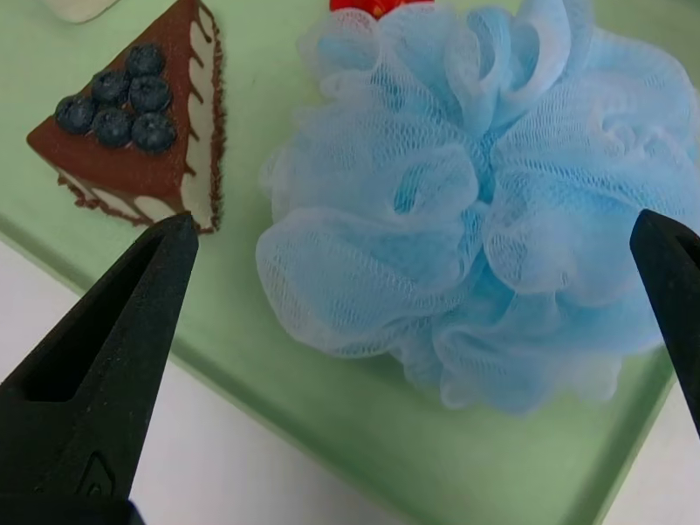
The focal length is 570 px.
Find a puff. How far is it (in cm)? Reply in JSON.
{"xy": [490, 189], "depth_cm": 14.8}
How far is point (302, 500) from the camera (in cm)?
22.6
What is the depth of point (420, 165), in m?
0.149
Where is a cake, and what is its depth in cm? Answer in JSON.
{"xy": [141, 123], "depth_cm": 21.0}
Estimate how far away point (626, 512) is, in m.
0.218
